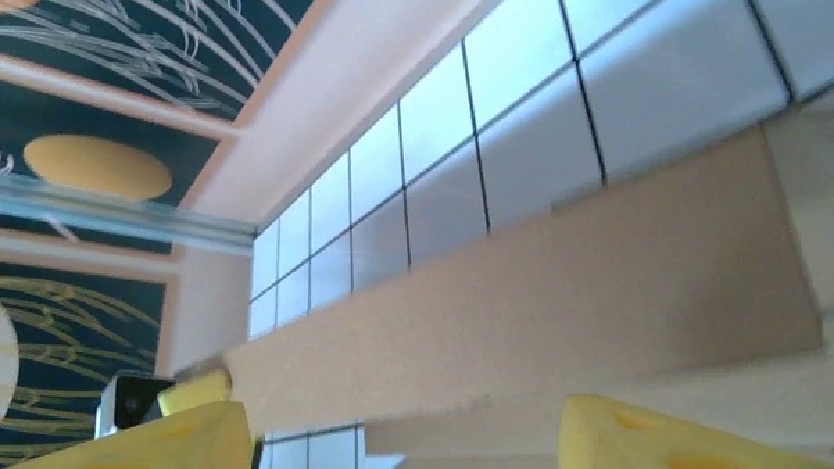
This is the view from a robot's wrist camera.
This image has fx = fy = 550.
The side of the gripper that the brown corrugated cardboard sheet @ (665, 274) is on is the right.
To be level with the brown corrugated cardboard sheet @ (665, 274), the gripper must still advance 2 cm.
